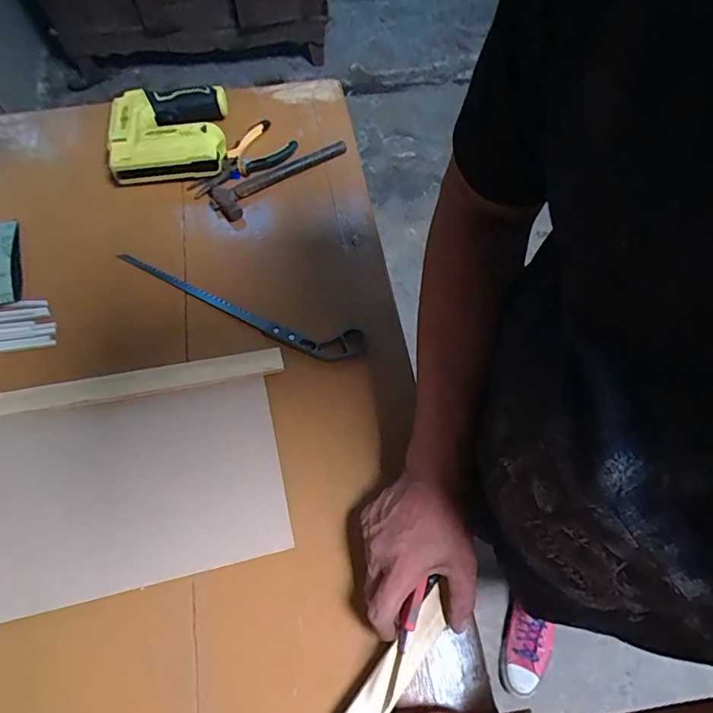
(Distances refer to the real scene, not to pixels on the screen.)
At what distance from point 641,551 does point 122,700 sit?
0.418 meters

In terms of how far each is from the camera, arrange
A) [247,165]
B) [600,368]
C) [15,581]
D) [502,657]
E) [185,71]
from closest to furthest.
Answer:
[600,368] < [15,581] < [247,165] < [502,657] < [185,71]

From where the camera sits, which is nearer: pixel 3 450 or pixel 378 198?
pixel 3 450

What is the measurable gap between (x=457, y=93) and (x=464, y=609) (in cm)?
201.9

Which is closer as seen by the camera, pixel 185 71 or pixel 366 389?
pixel 366 389

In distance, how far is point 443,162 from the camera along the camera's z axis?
1776mm

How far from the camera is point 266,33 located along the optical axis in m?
1.718

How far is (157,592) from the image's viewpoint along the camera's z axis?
0.445 meters

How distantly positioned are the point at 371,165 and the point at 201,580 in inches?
61.77

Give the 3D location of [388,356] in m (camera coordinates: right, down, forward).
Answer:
(0.036, 0.000, 0.555)

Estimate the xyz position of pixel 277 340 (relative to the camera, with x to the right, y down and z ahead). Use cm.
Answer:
(-9.1, -1.8, 56.5)

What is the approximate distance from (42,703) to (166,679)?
0.099 meters

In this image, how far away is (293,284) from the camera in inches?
28.93

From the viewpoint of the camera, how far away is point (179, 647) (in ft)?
1.407

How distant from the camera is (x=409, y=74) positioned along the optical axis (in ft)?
6.507

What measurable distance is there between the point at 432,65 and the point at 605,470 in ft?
7.160

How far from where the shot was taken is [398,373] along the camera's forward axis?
0.548 m

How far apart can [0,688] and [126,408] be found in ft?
0.832

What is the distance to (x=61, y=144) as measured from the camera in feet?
2.370

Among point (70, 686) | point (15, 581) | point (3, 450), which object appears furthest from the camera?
point (3, 450)

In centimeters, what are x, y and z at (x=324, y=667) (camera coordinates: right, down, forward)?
(-2.8, 27.1, 43.0)

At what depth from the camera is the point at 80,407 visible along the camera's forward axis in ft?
1.687
